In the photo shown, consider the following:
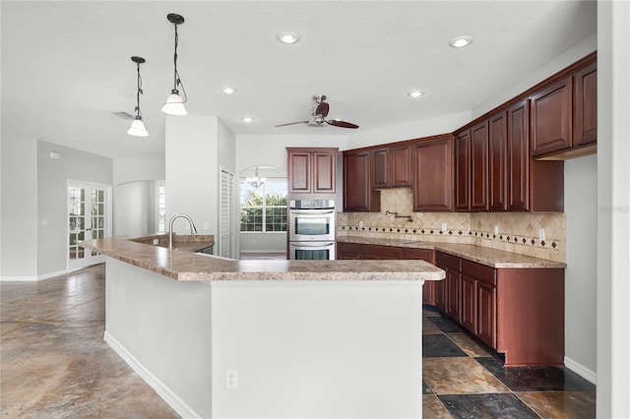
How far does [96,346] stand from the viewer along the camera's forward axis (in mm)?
3375

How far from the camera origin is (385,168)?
5.23 meters

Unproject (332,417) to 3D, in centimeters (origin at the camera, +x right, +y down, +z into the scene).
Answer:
(9, 112, 190)

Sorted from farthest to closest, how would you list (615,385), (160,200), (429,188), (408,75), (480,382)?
(160,200)
(429,188)
(408,75)
(480,382)
(615,385)

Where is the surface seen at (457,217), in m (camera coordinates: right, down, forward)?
(1.94, 0.11, 4.83)

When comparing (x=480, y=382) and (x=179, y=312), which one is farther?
(x=480, y=382)

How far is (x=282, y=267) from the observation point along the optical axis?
1.92 m

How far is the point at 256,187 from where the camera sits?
9.65 metres

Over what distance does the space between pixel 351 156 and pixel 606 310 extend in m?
4.11

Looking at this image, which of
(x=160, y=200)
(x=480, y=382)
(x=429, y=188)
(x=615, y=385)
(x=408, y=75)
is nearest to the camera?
(x=615, y=385)

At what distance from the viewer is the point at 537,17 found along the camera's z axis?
239 cm

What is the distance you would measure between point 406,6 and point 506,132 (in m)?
1.69

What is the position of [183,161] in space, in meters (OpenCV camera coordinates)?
(-1.81, -0.66, 4.88)

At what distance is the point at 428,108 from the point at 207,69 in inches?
109

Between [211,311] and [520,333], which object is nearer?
[211,311]

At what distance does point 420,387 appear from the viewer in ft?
6.27

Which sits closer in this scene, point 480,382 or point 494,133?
point 480,382

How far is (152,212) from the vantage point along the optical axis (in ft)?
32.6

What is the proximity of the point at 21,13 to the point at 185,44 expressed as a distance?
103cm

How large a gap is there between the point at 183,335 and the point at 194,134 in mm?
3373

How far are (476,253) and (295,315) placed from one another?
2.44 metres

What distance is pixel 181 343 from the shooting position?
7.20 feet

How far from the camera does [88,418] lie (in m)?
2.25
